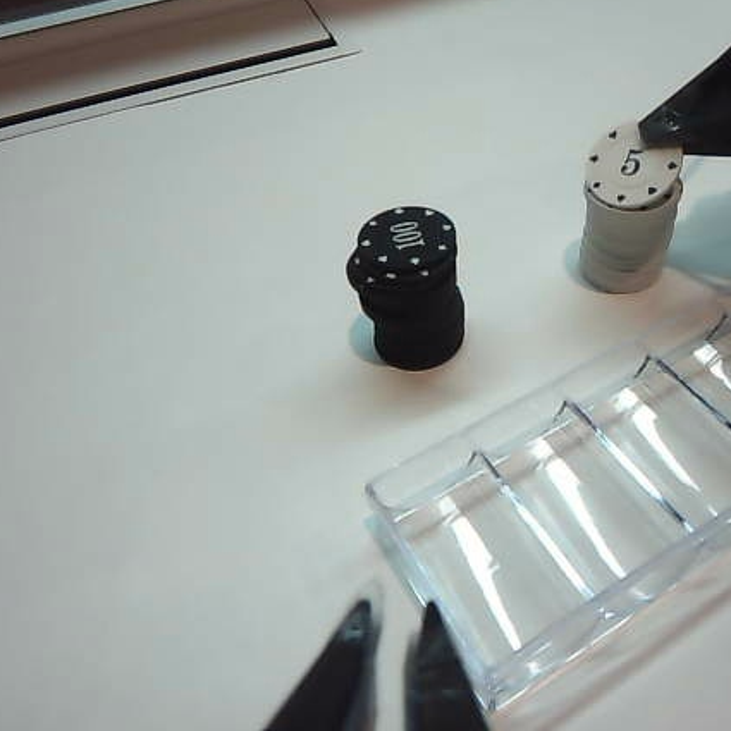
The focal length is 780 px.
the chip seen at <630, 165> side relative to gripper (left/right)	Right
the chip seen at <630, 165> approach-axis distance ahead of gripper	24.4 cm
